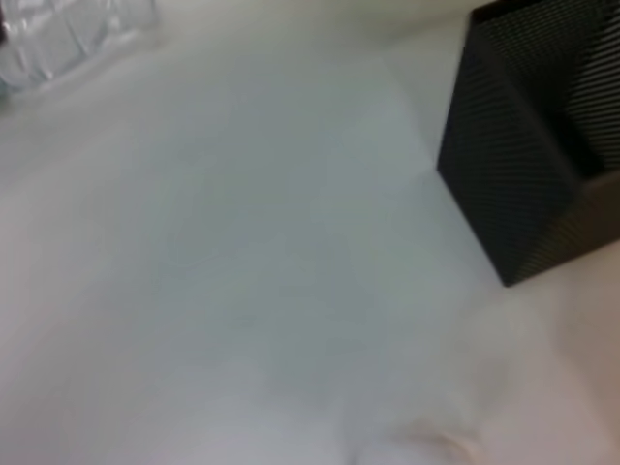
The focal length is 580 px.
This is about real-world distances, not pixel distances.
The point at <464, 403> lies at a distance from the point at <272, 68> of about 8.2 in.
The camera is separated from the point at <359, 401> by 10.3 in.
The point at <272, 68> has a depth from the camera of 13.3 in.
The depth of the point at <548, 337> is 10.5 in.
